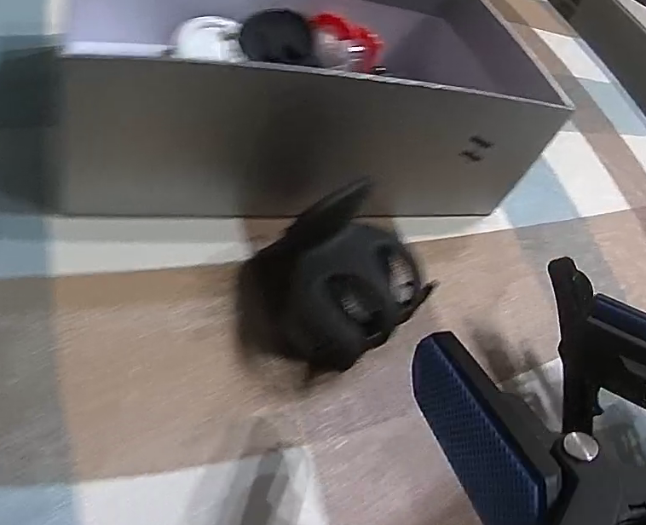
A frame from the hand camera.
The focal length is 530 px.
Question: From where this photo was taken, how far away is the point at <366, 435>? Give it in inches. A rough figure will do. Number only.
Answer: 6

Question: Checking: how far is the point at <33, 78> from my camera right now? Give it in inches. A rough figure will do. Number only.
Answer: 7

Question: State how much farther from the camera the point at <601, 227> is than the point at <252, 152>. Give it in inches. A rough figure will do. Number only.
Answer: 5

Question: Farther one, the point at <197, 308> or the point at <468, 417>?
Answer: point at <197, 308>

